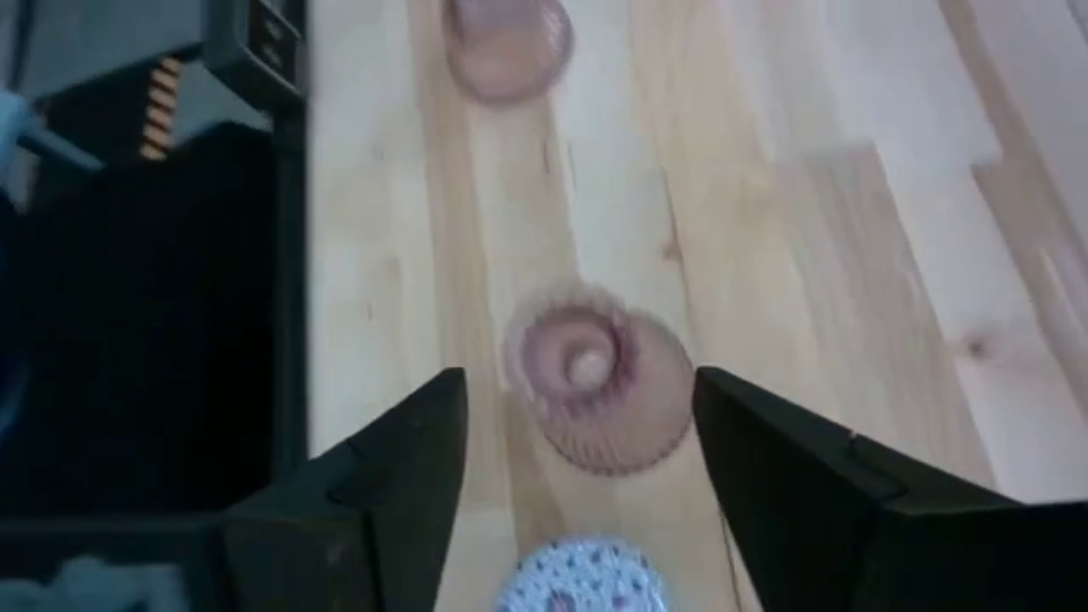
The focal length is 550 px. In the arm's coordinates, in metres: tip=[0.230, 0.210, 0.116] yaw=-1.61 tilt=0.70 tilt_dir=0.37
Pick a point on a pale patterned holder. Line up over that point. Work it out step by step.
Pale patterned holder: pixel (599, 364)
Going straight down, the gripper lands at: (664, 428)
Gap right in the picture ≈ -0.025 m
Gap up in the picture ≈ 0.026 m
Picture right, in the arm's axes = (cos(yaw), sin(yaw)) = (cos(-1.61), sin(-1.61)) = (-0.039, -0.999)
Picture up, in the arm's axes = (-sin(yaw), cos(yaw)) = (0.999, -0.039)
Move = gap right × picture right + gap up × picture up = -0.025 × (-0.039, -0.999) + 0.026 × (0.999, -0.039) = (0.027, 0.024) m
Target = tip + move = (0.230, 0.210) + (0.027, 0.024) = (0.257, 0.234) m
Distance to move = √(0.027² + 0.024²) = 0.036 m
Lined up to begin with (within 0.02 m)? 0.036 ≥ 0.02, so no
